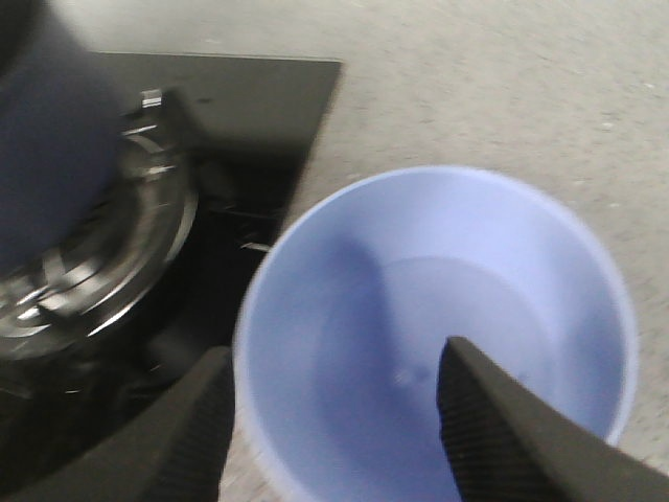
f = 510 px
Q: I want the one farther from the camera, the spot at pixel (407, 375) or the spot at pixel (460, 355).
A: the spot at pixel (407, 375)
Q: As seen in the photo, which lies farther from the camera: the spot at pixel (140, 51) or the spot at pixel (371, 270)?
A: the spot at pixel (140, 51)
Q: Depth-wise, which is further back, the spot at pixel (384, 257) or the spot at pixel (143, 246)?
A: the spot at pixel (143, 246)
Q: what is distance of the spot at pixel (329, 406) to the camera
A rough figure will do.
A: approx. 0.24 metres
